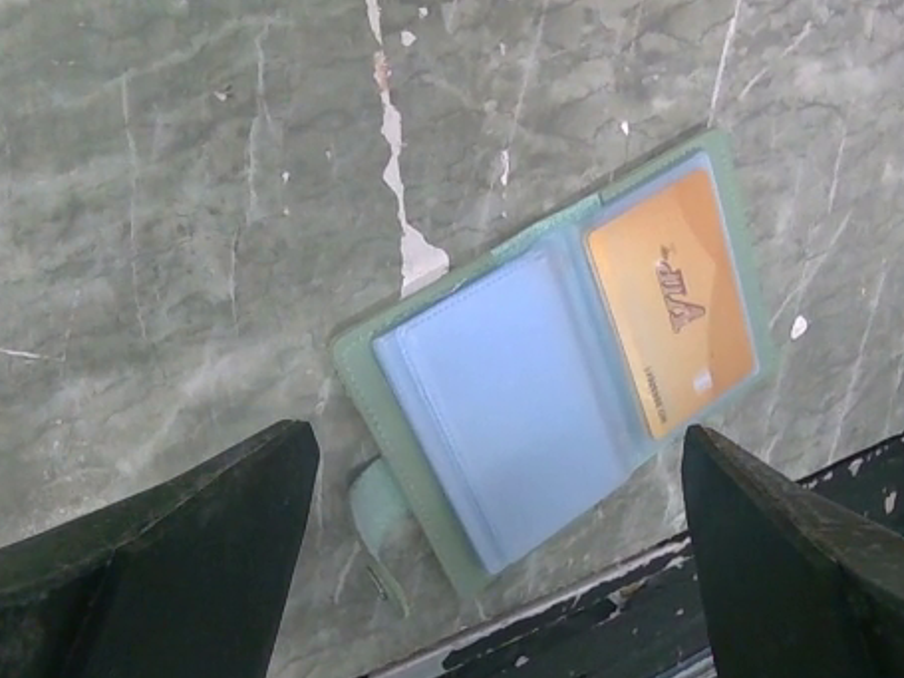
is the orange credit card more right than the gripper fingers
Yes
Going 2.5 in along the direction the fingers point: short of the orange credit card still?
Yes
